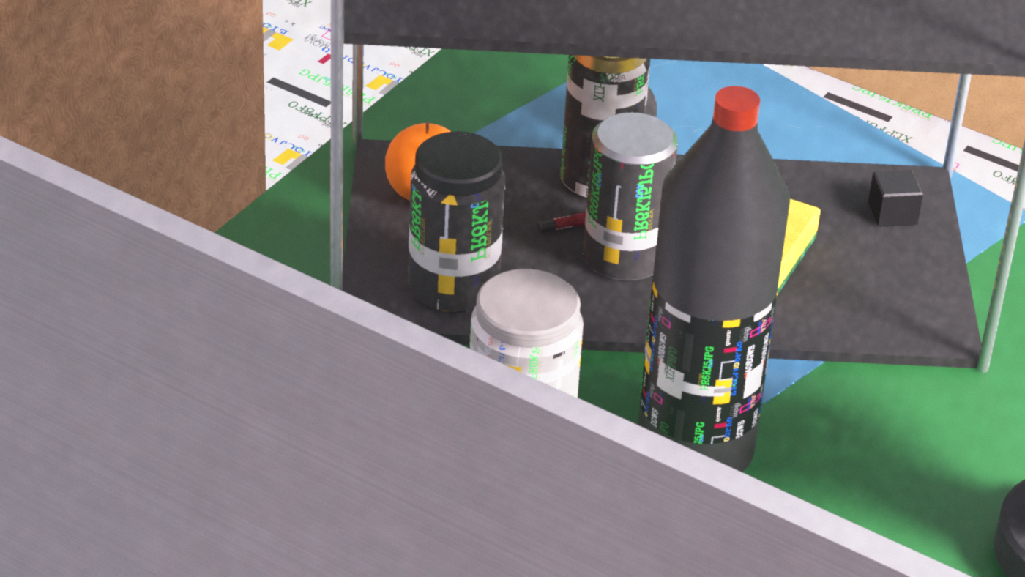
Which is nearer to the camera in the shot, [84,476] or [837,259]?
[84,476]

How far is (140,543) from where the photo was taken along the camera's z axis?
1.862 metres

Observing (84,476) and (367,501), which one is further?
(84,476)

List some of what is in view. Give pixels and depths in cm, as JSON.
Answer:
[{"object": "block", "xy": [895, 198], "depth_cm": 209.6}, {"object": "bottle", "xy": [715, 287], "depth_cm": 176.6}]

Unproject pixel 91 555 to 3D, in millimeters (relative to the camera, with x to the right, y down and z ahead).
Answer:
(-310, 197, 1906)

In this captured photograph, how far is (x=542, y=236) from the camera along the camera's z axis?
2085 millimetres

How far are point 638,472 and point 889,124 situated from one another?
2122 millimetres

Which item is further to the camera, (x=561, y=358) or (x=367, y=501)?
(x=561, y=358)

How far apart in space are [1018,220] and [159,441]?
25.36 inches

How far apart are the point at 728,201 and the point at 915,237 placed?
417 millimetres

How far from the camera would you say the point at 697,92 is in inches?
89.31

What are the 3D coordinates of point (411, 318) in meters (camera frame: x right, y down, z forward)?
(-0.078, 0.023, 1.997)

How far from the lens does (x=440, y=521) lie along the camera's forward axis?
165.7 cm

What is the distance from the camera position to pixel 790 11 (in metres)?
1.860

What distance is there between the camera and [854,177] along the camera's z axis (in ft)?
7.106

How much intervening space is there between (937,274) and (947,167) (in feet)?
0.475

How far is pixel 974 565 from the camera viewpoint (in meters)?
1.830

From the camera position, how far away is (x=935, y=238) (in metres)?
2.106
